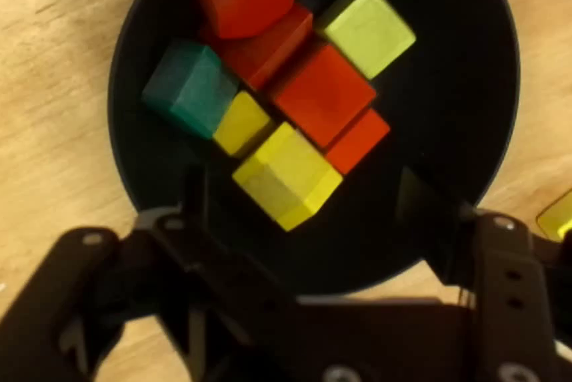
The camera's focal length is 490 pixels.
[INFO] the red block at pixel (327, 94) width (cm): 3.8
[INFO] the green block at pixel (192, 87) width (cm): 3.8
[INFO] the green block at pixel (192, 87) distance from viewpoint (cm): 21.6
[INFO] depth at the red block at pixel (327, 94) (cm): 22.5
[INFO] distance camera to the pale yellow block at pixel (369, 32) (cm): 21.6
